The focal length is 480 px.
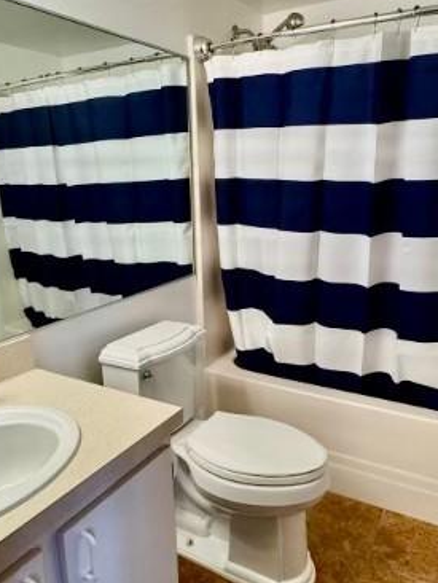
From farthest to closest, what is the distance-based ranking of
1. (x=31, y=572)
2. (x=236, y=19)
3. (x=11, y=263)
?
1. (x=236, y=19)
2. (x=11, y=263)
3. (x=31, y=572)

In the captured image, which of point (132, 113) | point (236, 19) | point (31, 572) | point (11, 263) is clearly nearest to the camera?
point (31, 572)

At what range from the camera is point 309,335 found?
6.91 feet

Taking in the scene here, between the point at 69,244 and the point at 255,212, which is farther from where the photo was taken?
the point at 255,212

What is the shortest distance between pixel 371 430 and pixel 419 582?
52 centimetres

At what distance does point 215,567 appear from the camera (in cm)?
167

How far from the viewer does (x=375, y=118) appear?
5.80ft

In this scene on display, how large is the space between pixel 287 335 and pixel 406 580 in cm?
97

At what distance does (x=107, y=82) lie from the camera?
1.70 meters

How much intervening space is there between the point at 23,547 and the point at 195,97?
1831 mm

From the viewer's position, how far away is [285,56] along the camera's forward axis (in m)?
1.90

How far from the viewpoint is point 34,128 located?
1450mm

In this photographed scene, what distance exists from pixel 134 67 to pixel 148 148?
0.30 m

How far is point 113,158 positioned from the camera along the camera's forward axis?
1.80 meters

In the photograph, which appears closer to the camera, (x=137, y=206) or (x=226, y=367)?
(x=137, y=206)

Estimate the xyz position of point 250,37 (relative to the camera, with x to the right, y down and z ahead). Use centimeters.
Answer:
(13, -111, 205)

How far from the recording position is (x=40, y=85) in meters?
1.44

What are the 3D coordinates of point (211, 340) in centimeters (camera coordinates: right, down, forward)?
(-4, 23, 239)

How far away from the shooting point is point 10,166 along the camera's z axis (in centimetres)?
137

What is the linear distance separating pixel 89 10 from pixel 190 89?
612mm

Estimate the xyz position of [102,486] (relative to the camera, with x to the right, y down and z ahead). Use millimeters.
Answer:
(-230, 380, 944)

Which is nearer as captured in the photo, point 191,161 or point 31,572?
point 31,572

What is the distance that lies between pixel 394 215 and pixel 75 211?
1.19 meters
